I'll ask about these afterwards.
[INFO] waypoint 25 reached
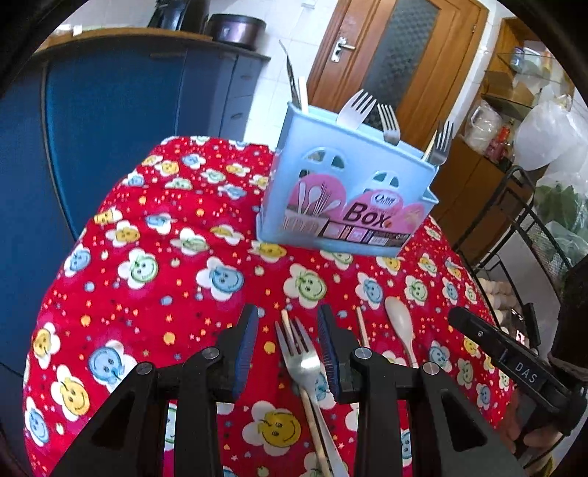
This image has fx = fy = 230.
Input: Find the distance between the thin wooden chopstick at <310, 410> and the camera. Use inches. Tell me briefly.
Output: Maybe 5.0 in.
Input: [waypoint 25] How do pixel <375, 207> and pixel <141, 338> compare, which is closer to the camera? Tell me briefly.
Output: pixel <141, 338>
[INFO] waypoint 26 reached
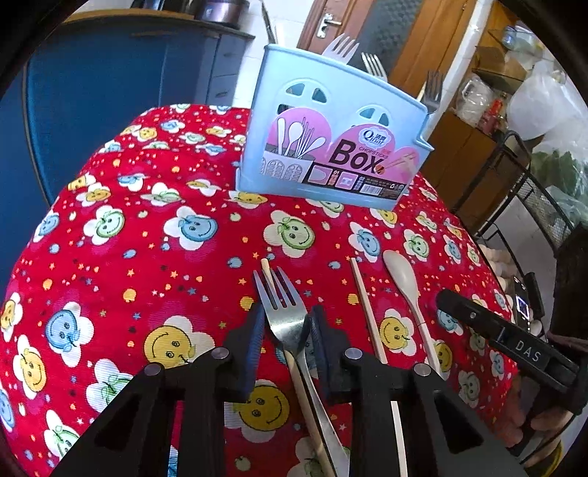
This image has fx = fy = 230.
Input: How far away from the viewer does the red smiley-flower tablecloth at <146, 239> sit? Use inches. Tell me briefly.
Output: I'd estimate 5.4 in.
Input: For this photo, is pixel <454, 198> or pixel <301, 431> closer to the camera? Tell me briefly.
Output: That's pixel <301, 431>.
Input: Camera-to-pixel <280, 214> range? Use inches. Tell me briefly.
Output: Somewhere near 7.0 in.
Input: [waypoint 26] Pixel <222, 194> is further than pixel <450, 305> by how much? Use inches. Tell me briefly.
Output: It's 1.8 in farther away.
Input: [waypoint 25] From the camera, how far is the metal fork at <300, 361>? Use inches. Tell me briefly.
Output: 5.8 in.
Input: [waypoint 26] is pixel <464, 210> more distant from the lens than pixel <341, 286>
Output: yes
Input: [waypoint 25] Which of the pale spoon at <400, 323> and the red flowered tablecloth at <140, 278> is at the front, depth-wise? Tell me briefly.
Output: The red flowered tablecloth, I think.
